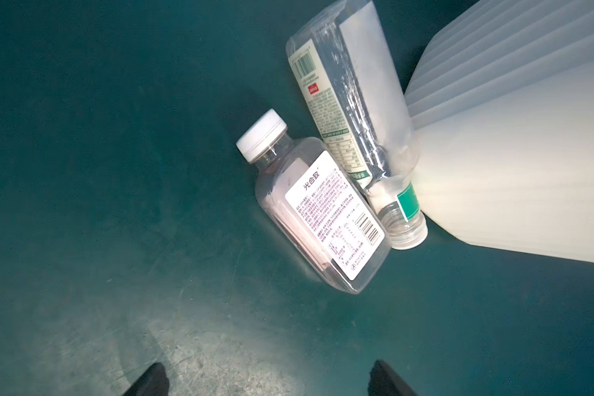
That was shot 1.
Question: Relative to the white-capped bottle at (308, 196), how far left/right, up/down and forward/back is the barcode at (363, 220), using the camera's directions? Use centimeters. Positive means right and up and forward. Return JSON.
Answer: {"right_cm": 5.0, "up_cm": -1.8, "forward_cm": 1.9}

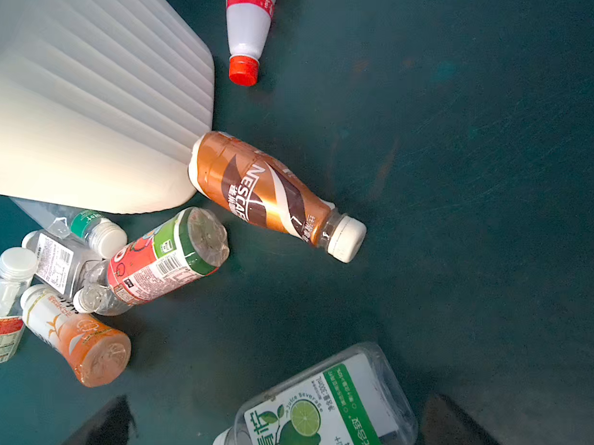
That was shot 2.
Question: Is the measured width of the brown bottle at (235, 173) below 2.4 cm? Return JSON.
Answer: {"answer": false}

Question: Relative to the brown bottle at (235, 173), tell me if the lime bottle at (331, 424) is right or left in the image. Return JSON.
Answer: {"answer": "right"}

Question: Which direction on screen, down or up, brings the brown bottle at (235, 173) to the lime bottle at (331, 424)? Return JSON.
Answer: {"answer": "down"}

